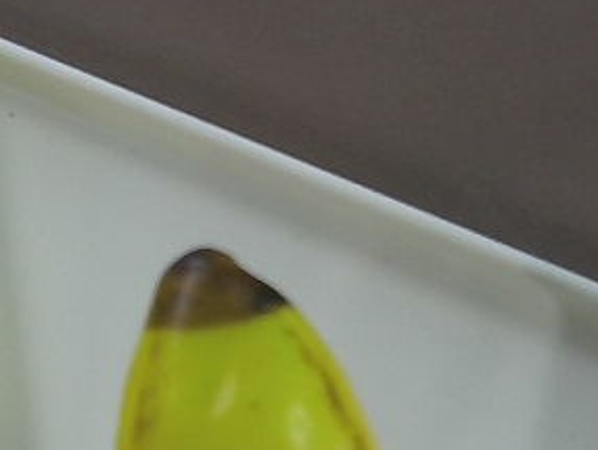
Any idea how far the spot at (348, 421) is from the spot at (477, 160)?
a. 6.9 cm
b. 4.3 cm
Answer:
a
Please identify which of the spot at (348, 421) and the spot at (546, 68) is nearest the camera.
a. the spot at (348, 421)
b. the spot at (546, 68)
Answer:
a
How far into the scene is the spot at (519, 384), counting from the camera?
a. 60.4 cm
b. 18.7 cm
c. 33.6 cm
d. 10.4 cm
Answer:
b
Please tell me the depth of the spot at (440, 285) as seen from the camera.
a. 4.8 cm
b. 18.9 cm
c. 9.6 cm
Answer:
b
Estimate depth: the spot at (588, 36).
a. 19.0 cm
b. 12.0 cm
c. 7.6 cm
Answer:
a
How far from the camera would you say the spot at (477, 160) is?
a. 34.2 cm
b. 19.2 cm
Answer:
b
Give an estimate of the distance between the spot at (546, 68) and the spot at (588, 36). In centimeters, please.
Answer:
0.9 cm.
I'd like the distance from the camera to the spot at (159, 386).
a. 7.4 cm
b. 13.6 cm
Answer:
b
